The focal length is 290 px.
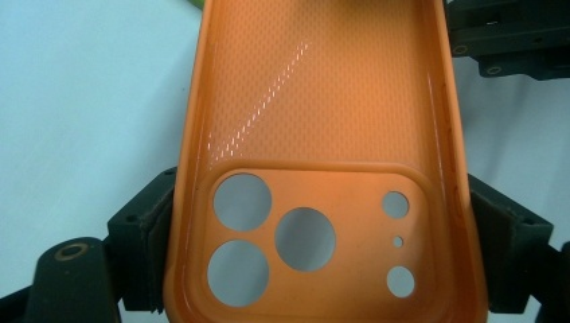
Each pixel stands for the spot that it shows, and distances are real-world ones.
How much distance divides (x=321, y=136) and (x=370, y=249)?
3.0cm

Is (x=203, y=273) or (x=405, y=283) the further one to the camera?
(x=405, y=283)

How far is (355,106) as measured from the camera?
0.078m

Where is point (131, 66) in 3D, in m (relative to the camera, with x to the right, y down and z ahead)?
(-0.099, -0.061, 0.187)

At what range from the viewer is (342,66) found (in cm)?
8.2

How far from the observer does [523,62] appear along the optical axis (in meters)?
0.102

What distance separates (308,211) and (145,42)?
0.152 m

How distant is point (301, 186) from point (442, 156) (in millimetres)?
37

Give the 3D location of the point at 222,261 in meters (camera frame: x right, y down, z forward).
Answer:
(-0.033, 0.055, 0.157)

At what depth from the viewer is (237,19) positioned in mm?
88

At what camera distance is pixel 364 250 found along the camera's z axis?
70mm

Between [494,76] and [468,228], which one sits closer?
[468,228]

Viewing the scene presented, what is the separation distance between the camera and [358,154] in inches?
2.93

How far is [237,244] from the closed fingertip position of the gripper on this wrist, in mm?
71

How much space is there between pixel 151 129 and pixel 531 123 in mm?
229

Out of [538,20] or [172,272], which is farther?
[538,20]

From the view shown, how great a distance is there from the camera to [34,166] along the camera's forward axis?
0.567 ft

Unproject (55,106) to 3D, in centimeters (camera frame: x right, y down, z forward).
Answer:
(-14.3, -3.4, 18.2)

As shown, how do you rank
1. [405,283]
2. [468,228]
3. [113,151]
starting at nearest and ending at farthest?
1. [468,228]
2. [405,283]
3. [113,151]

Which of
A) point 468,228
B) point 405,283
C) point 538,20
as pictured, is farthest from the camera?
point 405,283

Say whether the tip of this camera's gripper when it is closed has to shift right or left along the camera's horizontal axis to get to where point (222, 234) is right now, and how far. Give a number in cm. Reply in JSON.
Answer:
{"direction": "left", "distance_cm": 2.6}

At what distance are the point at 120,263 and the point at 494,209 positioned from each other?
0.081 meters

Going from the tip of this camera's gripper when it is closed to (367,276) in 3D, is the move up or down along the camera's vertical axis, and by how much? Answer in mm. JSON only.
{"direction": "down", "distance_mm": 21}

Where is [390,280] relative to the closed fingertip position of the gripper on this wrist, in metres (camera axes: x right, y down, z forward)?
(0.045, 0.056, 0.039)

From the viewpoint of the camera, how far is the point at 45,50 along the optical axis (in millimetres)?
192

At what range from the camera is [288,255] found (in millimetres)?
158

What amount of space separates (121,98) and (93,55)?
1.53 inches
